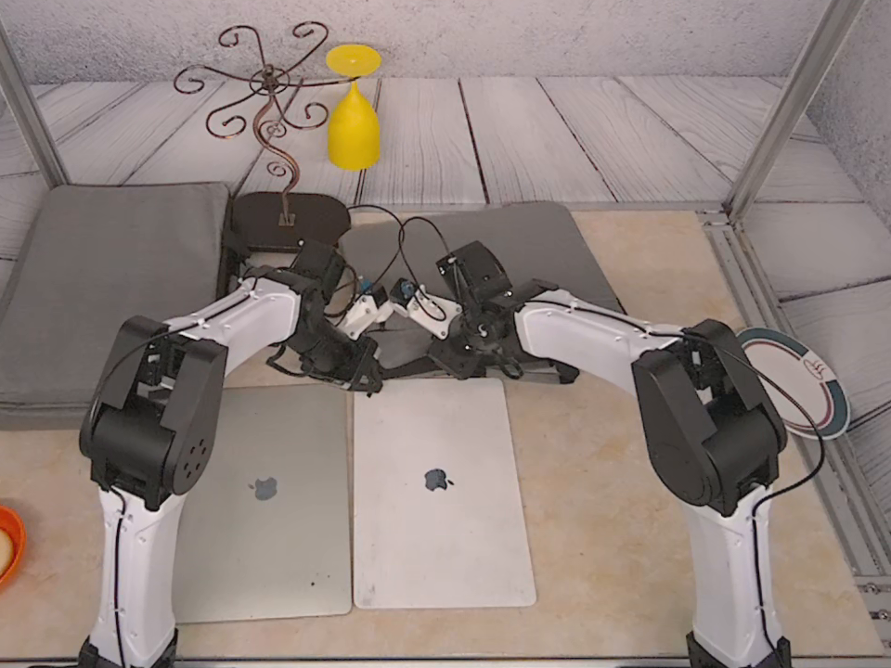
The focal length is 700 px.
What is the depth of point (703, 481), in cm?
54.1
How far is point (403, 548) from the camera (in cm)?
84.7
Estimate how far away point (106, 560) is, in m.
0.60
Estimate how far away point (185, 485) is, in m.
0.56
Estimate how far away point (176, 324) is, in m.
0.60
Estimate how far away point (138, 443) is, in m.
0.55
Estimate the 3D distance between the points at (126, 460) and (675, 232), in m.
0.99
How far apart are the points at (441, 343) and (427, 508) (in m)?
0.21
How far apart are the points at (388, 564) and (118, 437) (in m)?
0.42
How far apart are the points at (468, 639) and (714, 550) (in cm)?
32.8
